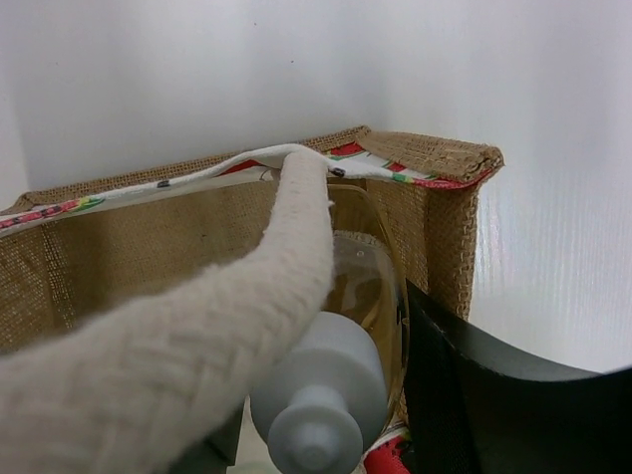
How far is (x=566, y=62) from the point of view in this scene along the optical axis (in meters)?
0.239

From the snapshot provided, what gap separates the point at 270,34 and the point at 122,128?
0.355 feet

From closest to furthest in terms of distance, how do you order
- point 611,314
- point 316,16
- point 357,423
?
point 357,423 → point 316,16 → point 611,314

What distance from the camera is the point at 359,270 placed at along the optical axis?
11.0cm

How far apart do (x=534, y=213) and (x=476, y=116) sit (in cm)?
7.6

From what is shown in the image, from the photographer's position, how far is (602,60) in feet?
0.786

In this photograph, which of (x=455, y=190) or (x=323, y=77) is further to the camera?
(x=323, y=77)

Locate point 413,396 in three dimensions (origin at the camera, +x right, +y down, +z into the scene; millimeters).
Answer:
(28, 47, 113)

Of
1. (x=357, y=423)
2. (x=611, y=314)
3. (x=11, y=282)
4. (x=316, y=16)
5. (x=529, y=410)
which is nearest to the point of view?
(x=529, y=410)

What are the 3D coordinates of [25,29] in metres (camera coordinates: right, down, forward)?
(-0.171, -0.122, 0.229)

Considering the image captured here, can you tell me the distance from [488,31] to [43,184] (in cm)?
29.4

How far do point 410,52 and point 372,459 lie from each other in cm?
22.0

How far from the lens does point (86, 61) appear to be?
0.233 meters

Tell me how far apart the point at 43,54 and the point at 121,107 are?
0.053 metres

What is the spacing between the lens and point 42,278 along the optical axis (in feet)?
0.718

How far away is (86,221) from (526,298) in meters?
0.294

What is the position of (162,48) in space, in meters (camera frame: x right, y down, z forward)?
(-0.092, -0.113, 0.233)

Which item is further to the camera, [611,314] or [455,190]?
[611,314]

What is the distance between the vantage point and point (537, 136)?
247mm

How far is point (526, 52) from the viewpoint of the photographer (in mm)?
238

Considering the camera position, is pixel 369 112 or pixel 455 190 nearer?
pixel 455 190

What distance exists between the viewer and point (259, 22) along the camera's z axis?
0.759ft

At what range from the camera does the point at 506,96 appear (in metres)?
0.242
